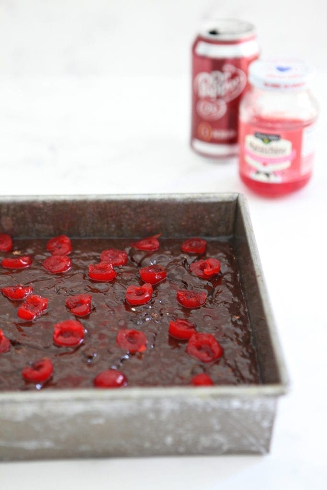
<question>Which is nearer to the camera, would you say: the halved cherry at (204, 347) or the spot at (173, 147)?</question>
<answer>The halved cherry at (204, 347)</answer>
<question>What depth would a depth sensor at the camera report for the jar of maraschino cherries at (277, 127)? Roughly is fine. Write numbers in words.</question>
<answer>Seventy-seven centimetres</answer>
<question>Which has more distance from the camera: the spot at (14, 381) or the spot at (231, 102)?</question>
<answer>The spot at (231, 102)</answer>
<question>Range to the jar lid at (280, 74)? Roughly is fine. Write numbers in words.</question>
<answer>Seventy-six centimetres</answer>
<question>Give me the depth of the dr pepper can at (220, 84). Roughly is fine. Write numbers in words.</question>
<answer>Eighty-two centimetres</answer>
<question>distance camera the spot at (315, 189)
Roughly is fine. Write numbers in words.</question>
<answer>Eighty-three centimetres</answer>
